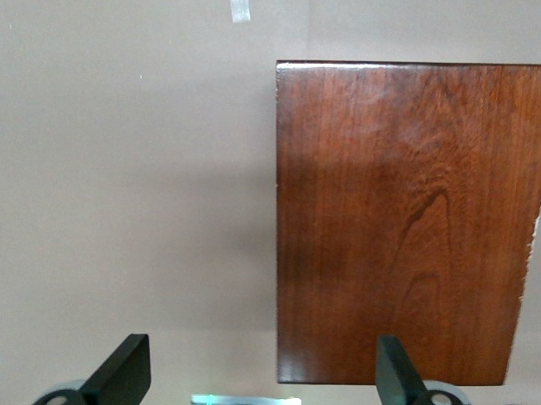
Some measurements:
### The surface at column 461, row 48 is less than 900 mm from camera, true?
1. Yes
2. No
1

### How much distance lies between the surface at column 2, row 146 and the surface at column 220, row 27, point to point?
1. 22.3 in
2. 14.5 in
2

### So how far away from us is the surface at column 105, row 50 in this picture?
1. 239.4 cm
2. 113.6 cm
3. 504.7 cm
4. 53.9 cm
4

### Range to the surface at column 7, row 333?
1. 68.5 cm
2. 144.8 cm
1

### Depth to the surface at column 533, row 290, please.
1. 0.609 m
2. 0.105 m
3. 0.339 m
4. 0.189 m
1

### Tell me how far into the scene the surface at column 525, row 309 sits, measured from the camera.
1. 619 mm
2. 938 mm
1

